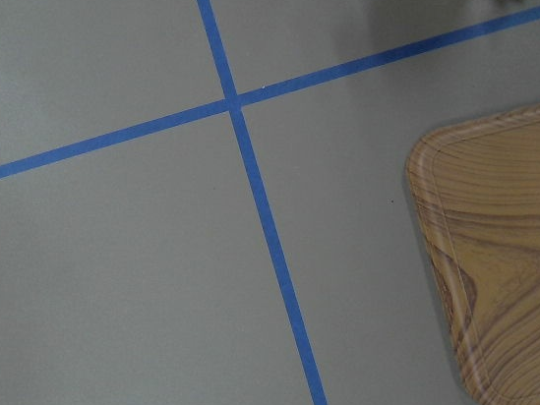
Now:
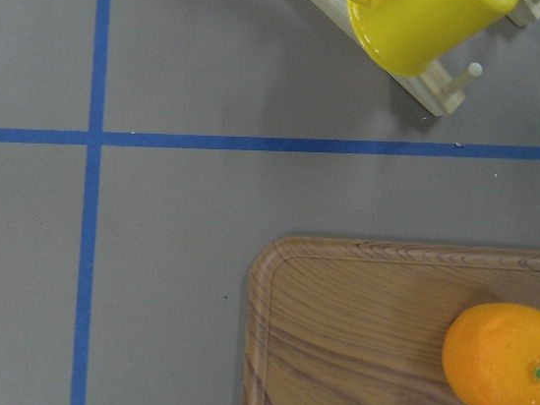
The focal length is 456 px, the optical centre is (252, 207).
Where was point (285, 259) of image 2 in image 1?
[438, 149]
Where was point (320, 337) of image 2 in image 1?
[491, 207]
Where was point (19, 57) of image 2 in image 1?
[145, 55]
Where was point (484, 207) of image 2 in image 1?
out of view
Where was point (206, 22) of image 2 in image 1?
out of view
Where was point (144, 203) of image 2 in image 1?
[294, 144]
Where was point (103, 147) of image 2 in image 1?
[243, 108]
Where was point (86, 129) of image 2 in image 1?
[223, 97]
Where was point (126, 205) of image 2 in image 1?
[280, 151]
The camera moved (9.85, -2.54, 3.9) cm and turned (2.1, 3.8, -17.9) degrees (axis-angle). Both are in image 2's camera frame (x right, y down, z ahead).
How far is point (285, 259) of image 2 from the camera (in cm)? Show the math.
In image 1: (438, 149)
Lens distortion: small
With the camera's turn undone = (438, 149) rotated by (-2.1, -3.8, 17.9) degrees = (410, 221)
Disparity in x = 410 − 285 = 125 px
Pixels from centre = 410 − 252 = 158 px
Depth = (focal length × move right − pixels from centre × move ahead) / disparity = (456 × 9.85 − 158 × 3.9) / 125 = (4491.6 − 616.2) / 125 = 3875.4 / 125 = 31.0 cm
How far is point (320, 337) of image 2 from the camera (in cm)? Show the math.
In image 1: (491, 207)
Lens distortion: small
With the camera's turn undone = (491, 207) rotated by (-2.1, -3.8, 17.9) degrees = (441, 290)
Disparity in x = 441 − 320 = 121 px
Pixels from centre = 441 − 252 = 189 px
Depth = (focal length × move right − pixels from centre × move ahead) / disparity = (456 × 9.85 − 189 × 3.9) / 121 = (4491.6 − 737.1) / 121 = 3754.5 / 121 = 31.0 cm
